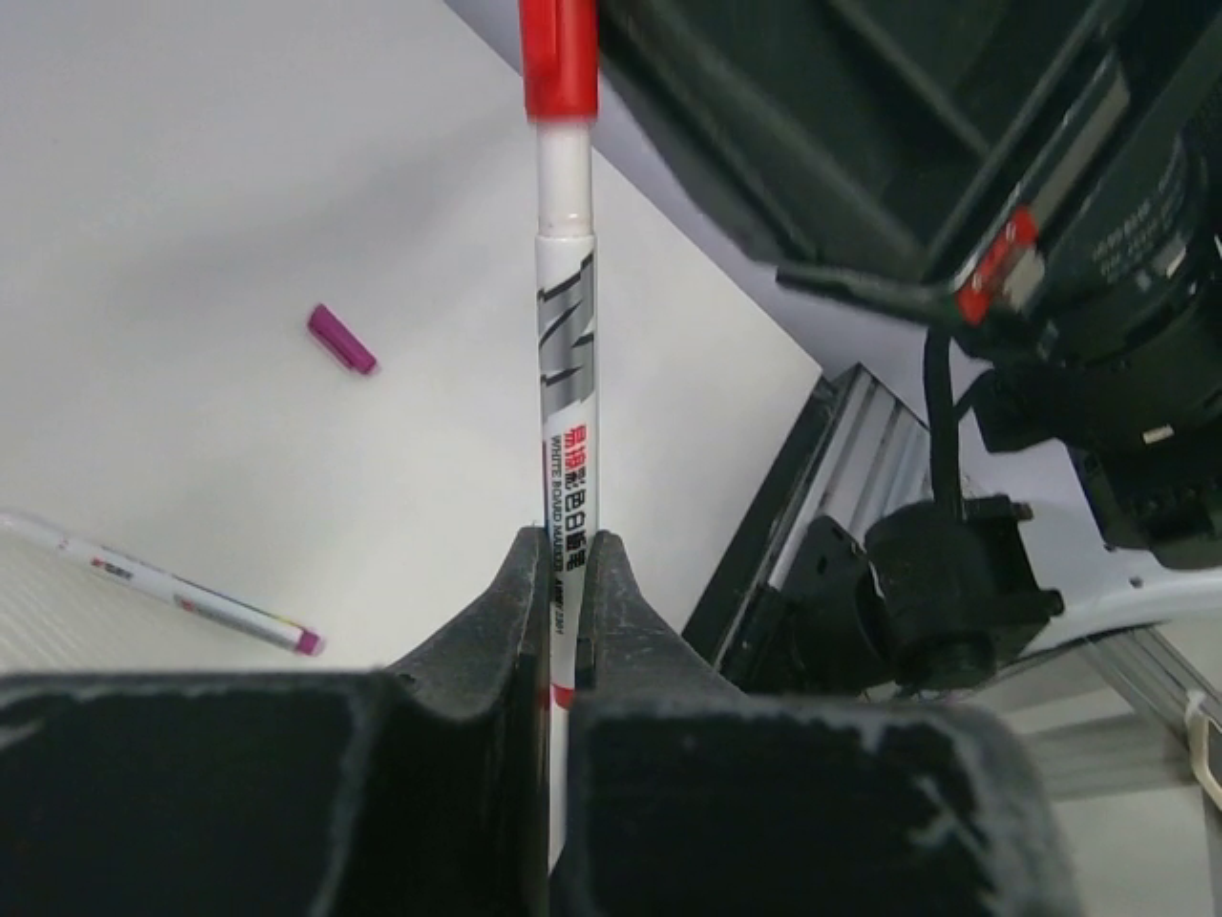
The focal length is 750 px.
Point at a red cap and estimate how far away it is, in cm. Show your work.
Location: (558, 27)
Edge pixels: (524, 60), (596, 60)
Size in the image = 596 - 524 = 72 px
True size ~ 1.0 cm
Distance = focal length * true size / size in the image = 750 * 1.0 / 72 = 10.4 cm
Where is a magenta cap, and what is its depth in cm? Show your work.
Location: (325, 325)
Edge pixels: (312, 313), (370, 371)
Size in the image = sqrt((370 - 312)**2 + (371 - 313)**2) = 82 px
True size ~ 4.2 cm
Distance = focal length * true size / size in the image = 750 * 4.2 / 82 = 38.4 cm
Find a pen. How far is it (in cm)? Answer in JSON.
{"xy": [100, 558], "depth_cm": 28.9}
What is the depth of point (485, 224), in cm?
49.7
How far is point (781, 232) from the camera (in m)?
0.135
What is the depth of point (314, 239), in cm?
41.7
